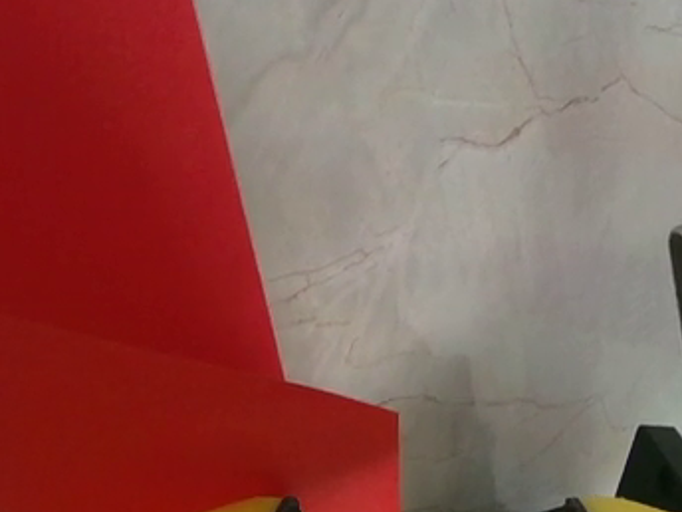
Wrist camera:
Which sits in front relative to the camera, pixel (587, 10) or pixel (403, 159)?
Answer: pixel (403, 159)
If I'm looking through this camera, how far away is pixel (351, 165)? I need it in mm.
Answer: 130
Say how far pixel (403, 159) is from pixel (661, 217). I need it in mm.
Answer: 112
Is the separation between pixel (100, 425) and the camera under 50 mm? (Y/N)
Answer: N
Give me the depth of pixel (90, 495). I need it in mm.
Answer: 89
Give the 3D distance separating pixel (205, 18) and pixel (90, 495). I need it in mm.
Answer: 61
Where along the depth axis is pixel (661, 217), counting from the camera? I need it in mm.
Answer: 215
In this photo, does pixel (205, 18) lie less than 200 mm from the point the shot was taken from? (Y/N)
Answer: Y
